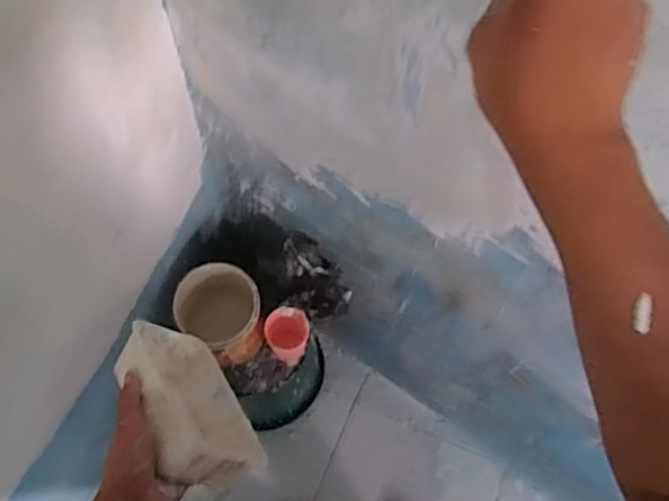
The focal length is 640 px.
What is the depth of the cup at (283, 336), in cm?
121.9
